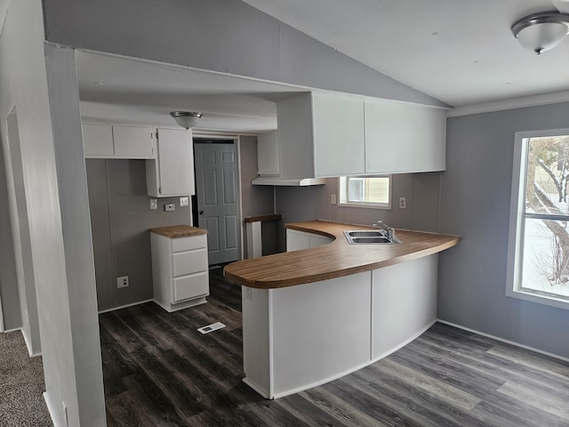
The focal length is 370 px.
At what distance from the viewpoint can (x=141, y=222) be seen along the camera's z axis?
441 centimetres

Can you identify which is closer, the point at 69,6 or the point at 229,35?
the point at 69,6

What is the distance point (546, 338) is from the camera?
3.11 metres

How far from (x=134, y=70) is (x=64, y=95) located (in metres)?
0.43

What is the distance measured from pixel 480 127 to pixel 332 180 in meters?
1.78

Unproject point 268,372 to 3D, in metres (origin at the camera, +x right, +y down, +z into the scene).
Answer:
(-0.11, 1.10, 2.53)

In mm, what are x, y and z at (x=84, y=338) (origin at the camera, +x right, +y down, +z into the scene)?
(-873, 544, 1593)

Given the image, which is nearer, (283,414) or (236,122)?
(283,414)

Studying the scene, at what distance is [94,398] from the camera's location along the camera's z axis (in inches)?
65.0

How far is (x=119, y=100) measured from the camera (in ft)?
8.64

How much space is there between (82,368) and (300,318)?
1.40m

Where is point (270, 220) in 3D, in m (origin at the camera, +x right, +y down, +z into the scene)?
(-0.22, 0.10, 5.73)

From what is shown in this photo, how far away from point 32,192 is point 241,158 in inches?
135

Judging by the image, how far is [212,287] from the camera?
5.04 meters

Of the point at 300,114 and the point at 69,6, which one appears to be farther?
the point at 300,114

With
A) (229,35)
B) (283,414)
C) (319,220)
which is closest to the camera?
(229,35)

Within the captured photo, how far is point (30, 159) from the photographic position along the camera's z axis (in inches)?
83.9

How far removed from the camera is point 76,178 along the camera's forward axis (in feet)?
5.00

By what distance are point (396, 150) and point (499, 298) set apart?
1674 millimetres

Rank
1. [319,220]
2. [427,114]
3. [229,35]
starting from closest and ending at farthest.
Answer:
[229,35]
[427,114]
[319,220]

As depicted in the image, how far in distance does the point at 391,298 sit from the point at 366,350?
0.49 meters

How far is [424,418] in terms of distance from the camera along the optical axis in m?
2.32

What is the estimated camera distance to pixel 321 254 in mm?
2975
